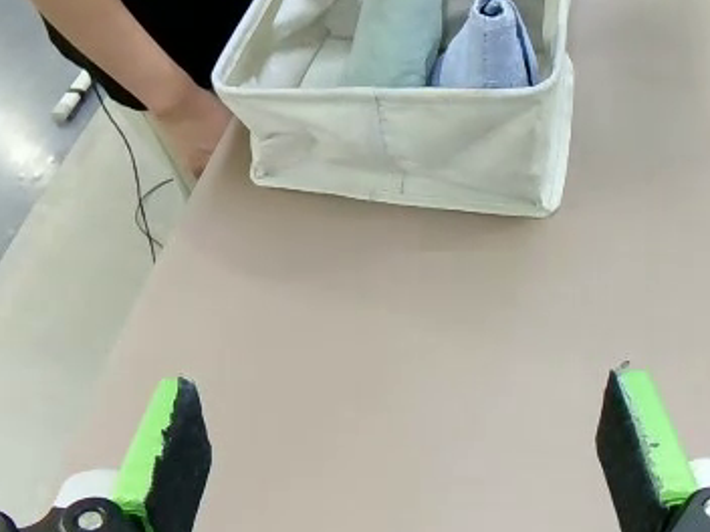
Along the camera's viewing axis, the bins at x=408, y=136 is 0.55 m out.
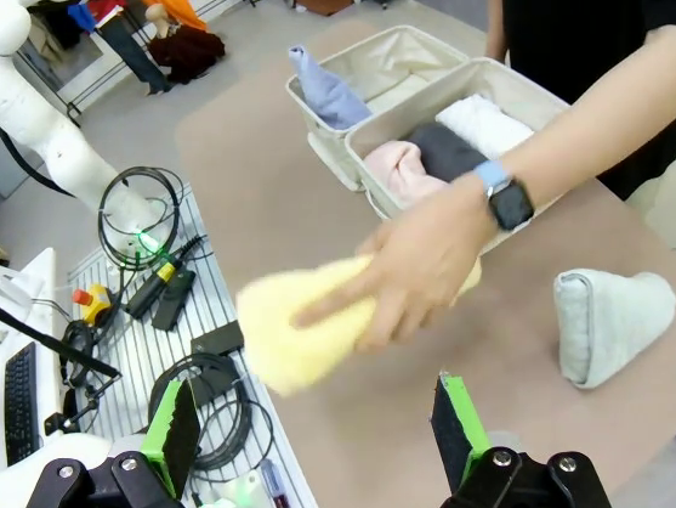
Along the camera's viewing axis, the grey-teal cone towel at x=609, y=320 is 0.38 m out.
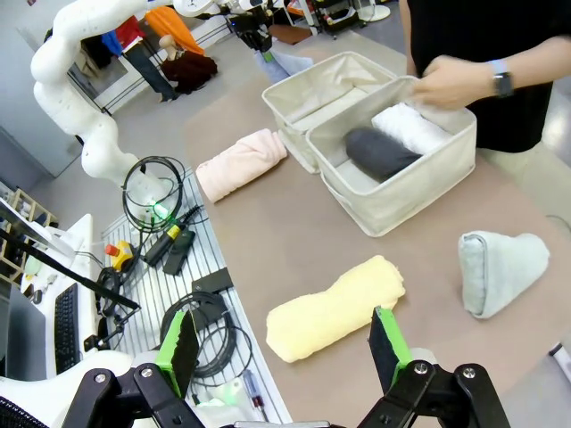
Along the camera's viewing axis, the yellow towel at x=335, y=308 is 0.49 m out.
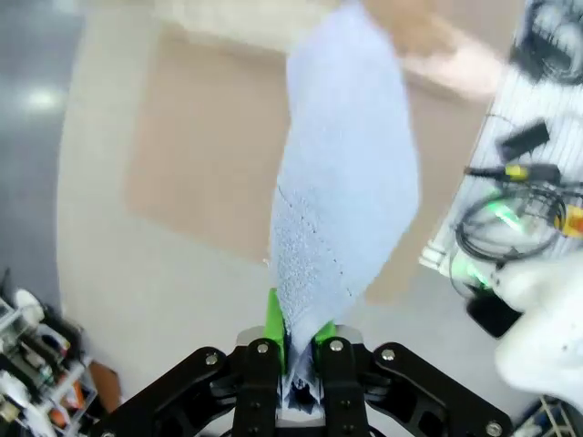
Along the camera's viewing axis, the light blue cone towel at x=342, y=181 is 0.15 m out.
